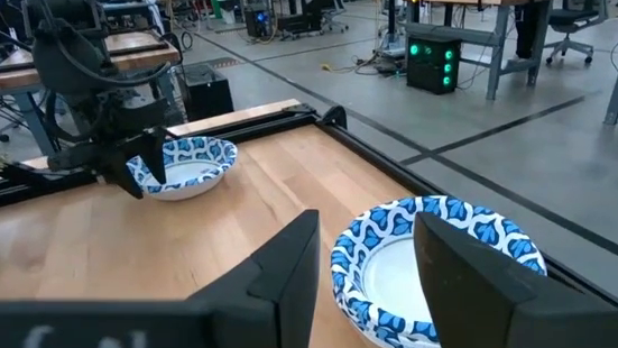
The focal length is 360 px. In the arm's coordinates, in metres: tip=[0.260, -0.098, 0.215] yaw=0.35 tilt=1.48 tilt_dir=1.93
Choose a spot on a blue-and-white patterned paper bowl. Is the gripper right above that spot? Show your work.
Blue-and-white patterned paper bowl: pixel (375, 276)
Going straight down, the gripper lands: below the image
Gap right in the image ≈ 0.018 m
Gap up in the image ≈ 0.188 m
Image right, in the arm's axes = (cos(yaw), sin(yaw)) = (cos(0.35), sin(0.35)) = (0.939, 0.343)
Image up, in the arm's axes = (-sin(yaw), cos(yaw)) = (-0.343, 0.939)
Move = gap right × image right + gap up × image up = 0.018 × (0.939, 0.343) + 0.188 × (-0.343, 0.939) = (-0.048, 0.183) m
New position = tip + move = (0.260, -0.098) + (-0.048, 0.183) = (0.212, 0.085) m
Distance to move = √((-0.048)² + 0.183²) = 0.189 m
Lined up (within 0.02 m)? 0.189 ≥ 0.02, so no
